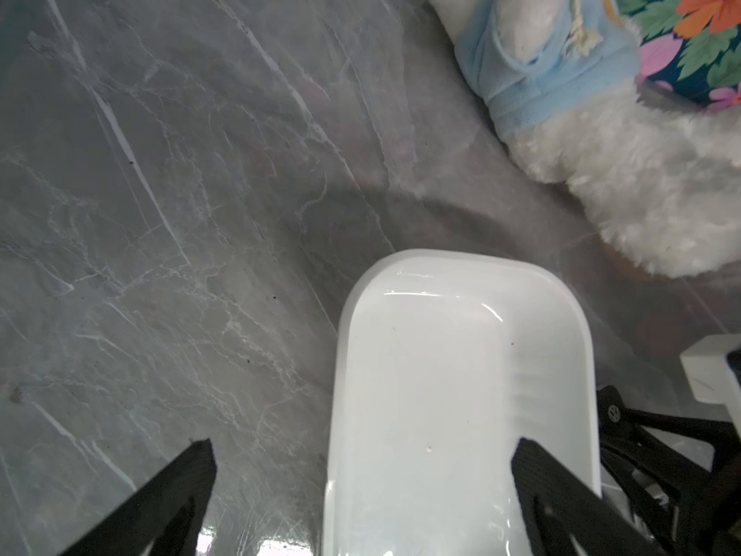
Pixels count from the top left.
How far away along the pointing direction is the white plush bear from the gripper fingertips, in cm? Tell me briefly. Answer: 11.7 cm along the approach axis.
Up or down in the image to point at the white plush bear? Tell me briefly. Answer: Go up.
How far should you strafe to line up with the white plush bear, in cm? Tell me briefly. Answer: Best guess: 16.7 cm to the right.
